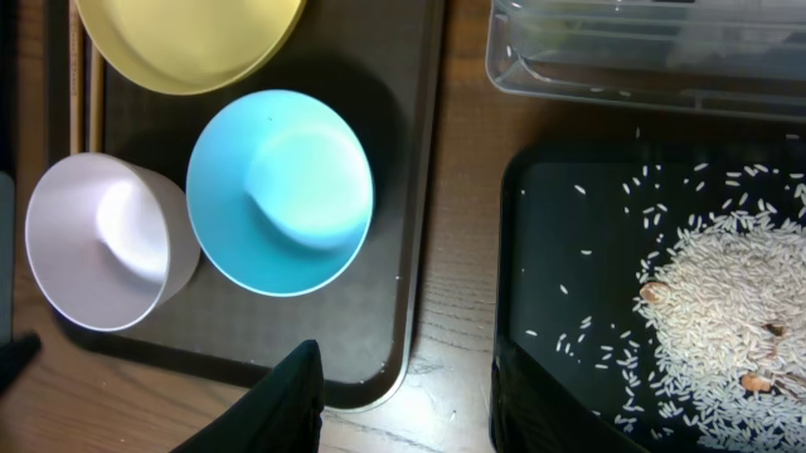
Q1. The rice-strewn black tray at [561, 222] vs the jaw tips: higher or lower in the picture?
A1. The rice-strewn black tray at [561, 222] is higher in the picture.

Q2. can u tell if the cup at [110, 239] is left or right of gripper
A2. From what I can see, left.

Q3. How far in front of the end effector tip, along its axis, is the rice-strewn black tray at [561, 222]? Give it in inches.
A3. Close to 6.1 in.

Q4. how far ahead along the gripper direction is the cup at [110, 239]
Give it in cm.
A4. 21.3 cm or so.

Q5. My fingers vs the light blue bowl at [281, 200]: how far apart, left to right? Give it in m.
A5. 0.083 m to the left.

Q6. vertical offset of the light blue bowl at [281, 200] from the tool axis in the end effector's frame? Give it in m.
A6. The up/down offset of the light blue bowl at [281, 200] from the tool axis, in the gripper frame, is 0.032 m down.

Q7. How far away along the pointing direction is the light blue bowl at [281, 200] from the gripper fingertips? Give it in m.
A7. It's 0.194 m.

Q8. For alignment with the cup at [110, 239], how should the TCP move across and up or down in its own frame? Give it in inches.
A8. To line the gripper up with the cup at [110, 239] in its own frame, it should move 9.1 in to the left and 2.9 in down.

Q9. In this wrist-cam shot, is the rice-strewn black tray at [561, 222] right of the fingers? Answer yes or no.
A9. Yes

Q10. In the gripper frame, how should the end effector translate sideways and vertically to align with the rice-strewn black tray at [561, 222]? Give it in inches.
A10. It's 3.8 in to the right and 1.2 in down in the gripper's frame.

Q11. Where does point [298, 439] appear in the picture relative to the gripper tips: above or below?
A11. Point [298, 439] appears below the gripper tips in the picture.

